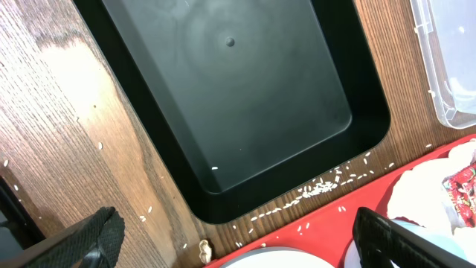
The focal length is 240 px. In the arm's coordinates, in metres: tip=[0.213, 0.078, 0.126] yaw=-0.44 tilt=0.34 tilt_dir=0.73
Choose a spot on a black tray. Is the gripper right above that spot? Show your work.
Black tray: pixel (248, 78)
Going straight down, the gripper lands at: (216, 149)
Offset right in the image ≈ 0.029 m
Offset up in the image ≈ 0.067 m
Image right, in the arm's axes = (cos(yaw), sin(yaw)) = (cos(-0.44), sin(-0.44)) = (0.905, -0.426)
Image up, in the arm's axes = (-sin(yaw), cos(yaw)) = (0.426, 0.905)
Move = offset right * image right + offset up * image up = 0.029 * (0.905, -0.426) + 0.067 * (0.426, 0.905) = (0.055, 0.048) m
Goal = tip + move = (0.213, 0.078) + (0.055, 0.048) = (0.268, 0.126) m
Length of the move = sqrt(0.055^2 + 0.048^2) = 0.073 m
Lined up (within 0.02 m)? 0.073 >= 0.02, so no
